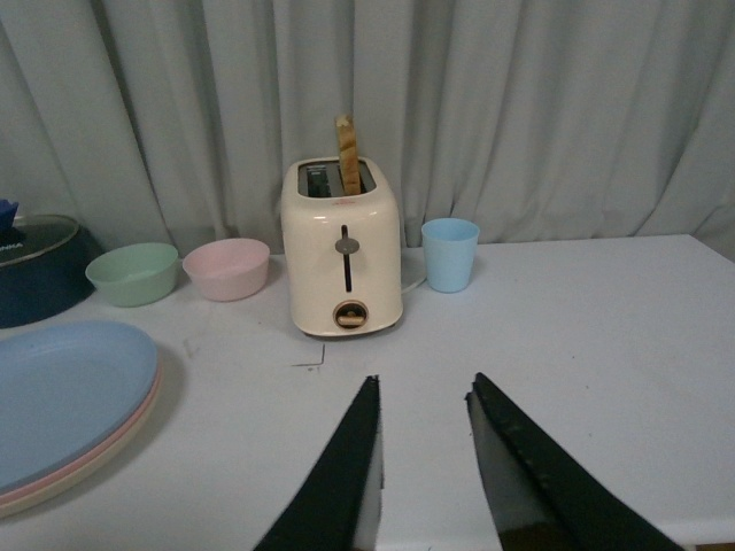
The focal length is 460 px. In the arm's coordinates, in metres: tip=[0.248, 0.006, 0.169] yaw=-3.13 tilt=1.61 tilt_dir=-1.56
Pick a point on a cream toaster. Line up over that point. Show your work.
Cream toaster: pixel (340, 235)
Where the gripper would land: below the image
Error right in the image ≈ -0.041 m
Error up in the image ≈ 0.358 m
Image right, in the arm's axes = (cos(yaw), sin(yaw)) = (cos(-3.13), sin(-3.13)) = (-1.000, -0.012)
Image up, in the arm's axes = (-sin(yaw), cos(yaw)) = (0.012, -1.000)
Move = error right * image right + error up * image up = -0.041 * (-1.000, -0.012) + 0.358 * (0.012, -1.000) = (0.045, -0.358) m
Goal = tip + move = (0.248, 0.006) + (0.045, -0.358) = (0.293, -0.352) m
Length of the move = sqrt(0.045^2 + (-0.358)^2) = 0.361 m
Lined up already (within 0.02 m)? 0.361 >= 0.02, so no
